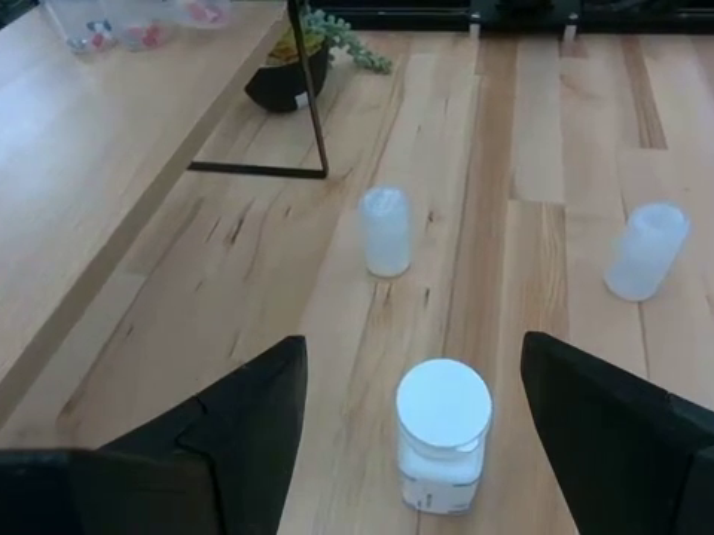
The distance from the camera to the surface at column 438, row 26 is 59.7 centimeters.
The depth of the surface at column 70, row 235 is 19.3 centimeters.
The image puts the surface at column 445, row 170 at a depth of 42.5 centimeters.
Measured from the camera, the farther of the surface at column 386, row 268 and the surface at column 15, row 232 is the surface at column 386, row 268.
